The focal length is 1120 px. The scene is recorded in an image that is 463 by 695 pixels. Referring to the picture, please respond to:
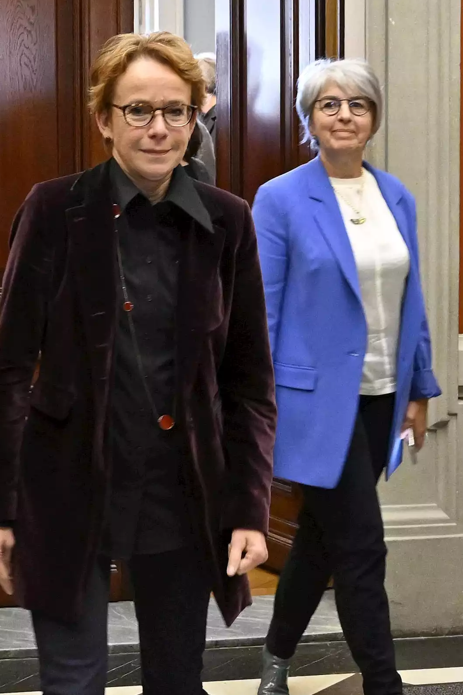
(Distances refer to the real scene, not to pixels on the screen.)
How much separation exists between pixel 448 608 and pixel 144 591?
2131mm

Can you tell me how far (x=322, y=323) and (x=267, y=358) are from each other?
2.47 feet

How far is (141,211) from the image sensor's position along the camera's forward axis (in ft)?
6.01

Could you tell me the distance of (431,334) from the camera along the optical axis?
12.2 feet

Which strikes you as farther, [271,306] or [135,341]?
[271,306]

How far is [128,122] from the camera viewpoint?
70.4 inches

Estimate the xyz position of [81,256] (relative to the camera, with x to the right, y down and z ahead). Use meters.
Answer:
(-0.23, -0.14, 1.76)

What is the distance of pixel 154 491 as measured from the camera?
70.6 inches

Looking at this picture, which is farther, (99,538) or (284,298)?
(284,298)

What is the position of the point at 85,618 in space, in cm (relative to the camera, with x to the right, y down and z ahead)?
(-23, 43, 176)

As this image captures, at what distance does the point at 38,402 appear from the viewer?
69.8 inches

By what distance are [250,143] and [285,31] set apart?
431mm

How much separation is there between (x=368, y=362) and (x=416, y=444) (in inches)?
12.9

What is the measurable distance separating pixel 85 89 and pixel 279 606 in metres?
1.98

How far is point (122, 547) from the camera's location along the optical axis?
1762 millimetres

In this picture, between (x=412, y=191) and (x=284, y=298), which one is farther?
(x=412, y=191)

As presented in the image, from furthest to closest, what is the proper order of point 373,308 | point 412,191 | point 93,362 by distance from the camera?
point 412,191 → point 373,308 → point 93,362

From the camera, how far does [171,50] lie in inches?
70.7

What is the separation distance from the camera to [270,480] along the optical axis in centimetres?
193

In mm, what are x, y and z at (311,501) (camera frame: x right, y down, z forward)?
(196, 376, 2733)

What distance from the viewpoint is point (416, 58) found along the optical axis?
12.0ft

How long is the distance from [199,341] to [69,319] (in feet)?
0.68

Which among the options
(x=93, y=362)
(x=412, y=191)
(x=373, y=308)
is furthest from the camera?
(x=412, y=191)
